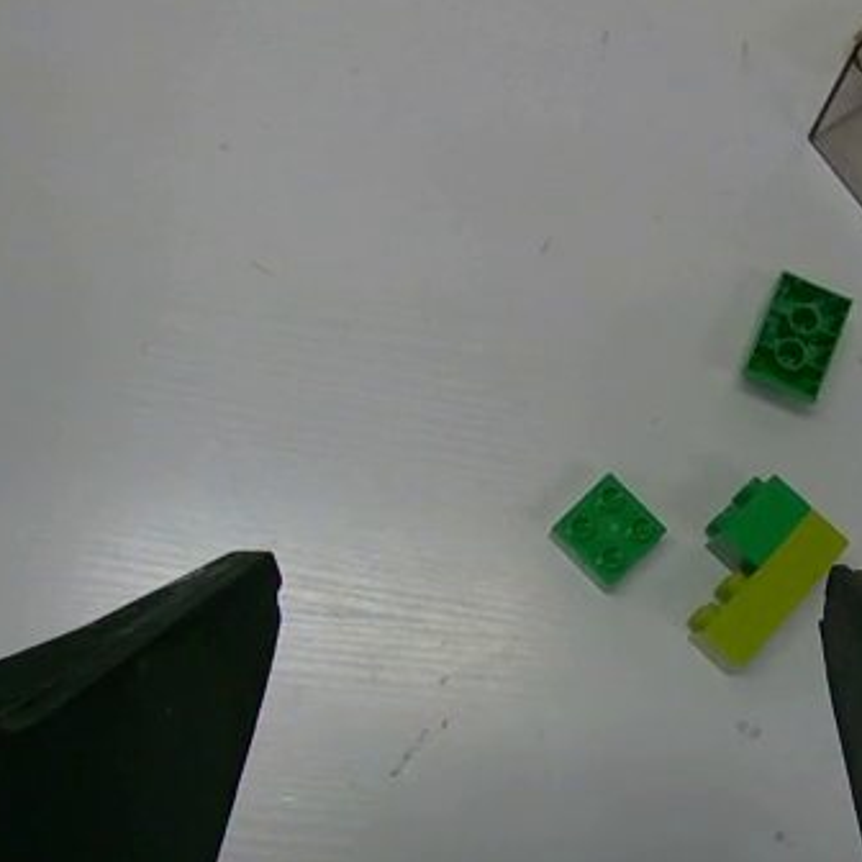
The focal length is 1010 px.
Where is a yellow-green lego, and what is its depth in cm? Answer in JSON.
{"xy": [752, 604], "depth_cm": 36.6}
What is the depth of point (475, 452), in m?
0.399
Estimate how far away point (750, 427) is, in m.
0.412
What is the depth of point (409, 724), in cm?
37.4
